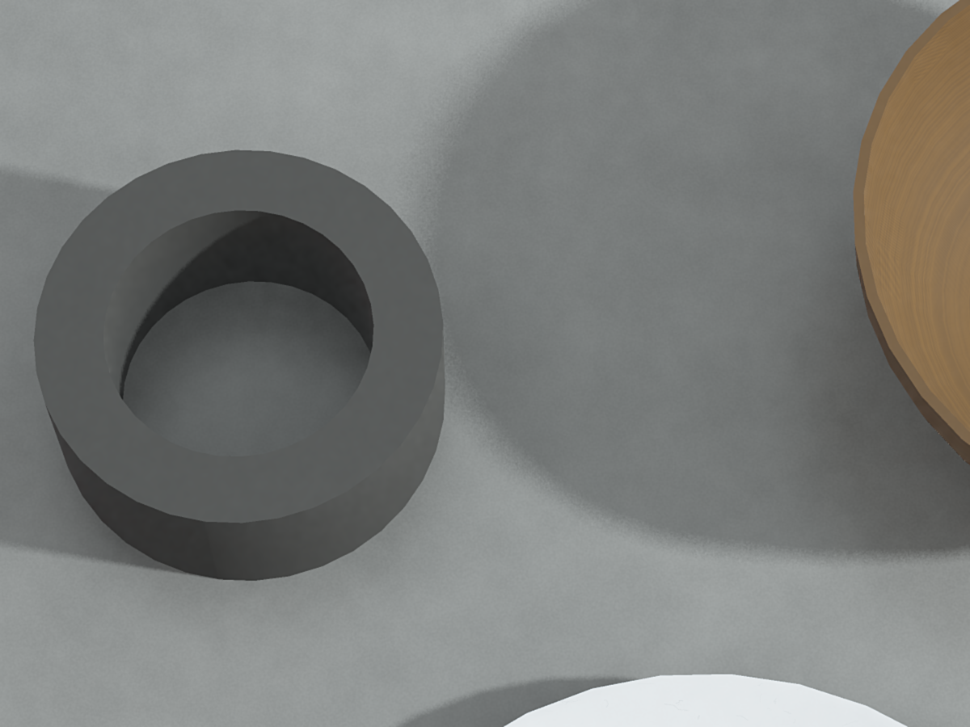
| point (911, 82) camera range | 0.832 meters |
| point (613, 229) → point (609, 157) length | 0.025 meters |
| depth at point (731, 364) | 0.862 meters |
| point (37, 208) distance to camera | 0.882 meters |
